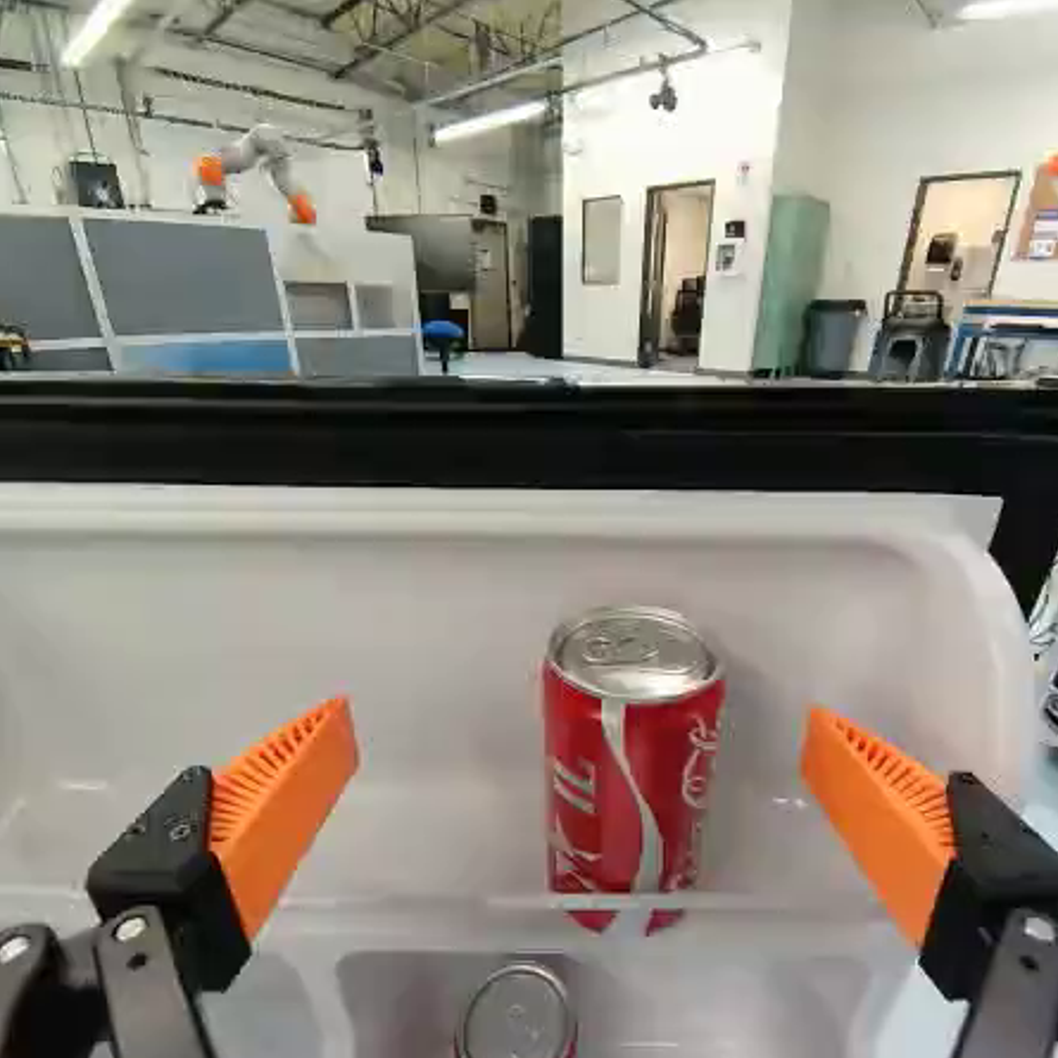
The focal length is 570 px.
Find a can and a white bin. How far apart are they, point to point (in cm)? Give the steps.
Can: pixel (635, 690), depth: about 15.7 cm
White bin: pixel (27, 650), depth: about 21.0 cm
Gap across the image: about 22.3 cm
Depth gap = 21.0 - 15.7 = 5.3 cm
Straight-line distance = sqrt(gap across the image^2 + depth gap^2) = sqrt(22.3^2 + 5.3^2) = 22.9 cm
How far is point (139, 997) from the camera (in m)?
0.090
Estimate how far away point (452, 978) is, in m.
0.277
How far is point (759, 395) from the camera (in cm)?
17.1
